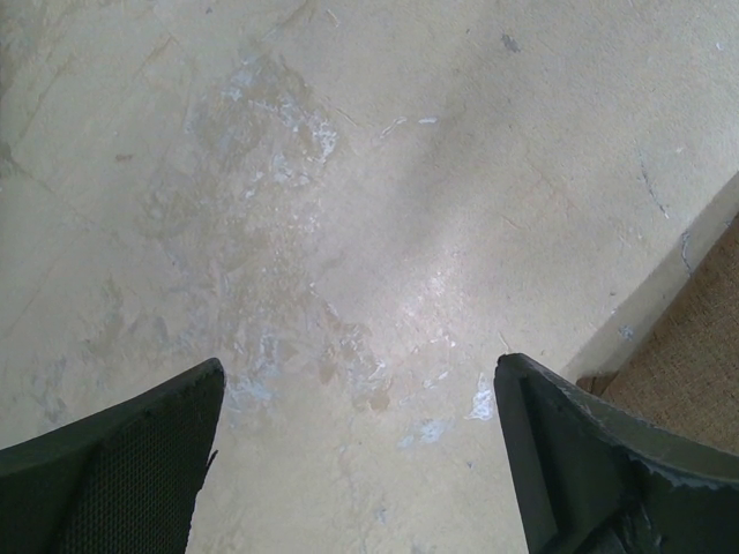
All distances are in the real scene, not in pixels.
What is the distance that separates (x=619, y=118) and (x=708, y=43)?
0.152ft

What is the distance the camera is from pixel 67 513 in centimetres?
8.1

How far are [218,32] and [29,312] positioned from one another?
0.245 m

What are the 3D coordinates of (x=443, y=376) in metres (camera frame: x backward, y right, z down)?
(-0.286, 0.043, 0.058)

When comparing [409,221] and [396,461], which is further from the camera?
[396,461]

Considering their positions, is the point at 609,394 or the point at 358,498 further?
the point at 358,498

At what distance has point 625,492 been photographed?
82mm

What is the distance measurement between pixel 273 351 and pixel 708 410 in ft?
0.773

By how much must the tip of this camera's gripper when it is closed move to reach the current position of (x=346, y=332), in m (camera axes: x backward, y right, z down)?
(-0.149, -0.013, 0.007)

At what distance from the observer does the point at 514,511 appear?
11.49 inches

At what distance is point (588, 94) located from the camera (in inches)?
9.12

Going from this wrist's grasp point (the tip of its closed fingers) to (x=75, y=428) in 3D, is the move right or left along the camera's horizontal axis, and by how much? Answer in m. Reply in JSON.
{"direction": "left", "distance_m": 0.054}

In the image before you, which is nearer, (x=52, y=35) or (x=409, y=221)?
(x=409, y=221)

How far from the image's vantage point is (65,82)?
0.315 meters

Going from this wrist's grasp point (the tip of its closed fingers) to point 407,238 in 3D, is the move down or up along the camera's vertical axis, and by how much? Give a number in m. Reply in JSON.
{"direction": "up", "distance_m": 0.048}

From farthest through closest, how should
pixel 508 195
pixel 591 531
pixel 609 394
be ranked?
pixel 508 195
pixel 609 394
pixel 591 531

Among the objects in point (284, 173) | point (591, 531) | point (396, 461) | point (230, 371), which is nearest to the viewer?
point (591, 531)

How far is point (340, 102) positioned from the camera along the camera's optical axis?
10.53 inches

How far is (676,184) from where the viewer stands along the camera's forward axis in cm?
22.9

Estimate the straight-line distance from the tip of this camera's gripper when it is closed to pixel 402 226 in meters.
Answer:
0.137

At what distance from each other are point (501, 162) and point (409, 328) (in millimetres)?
105

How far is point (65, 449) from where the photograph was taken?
3.29 inches

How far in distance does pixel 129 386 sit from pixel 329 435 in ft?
0.495

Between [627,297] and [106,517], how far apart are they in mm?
240

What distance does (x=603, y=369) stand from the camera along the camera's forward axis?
0.258 m

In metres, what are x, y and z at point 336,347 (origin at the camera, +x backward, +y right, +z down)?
(-0.302, -0.020, 0.043)

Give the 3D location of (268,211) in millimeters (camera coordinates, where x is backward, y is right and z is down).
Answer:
(-294, -59, -38)
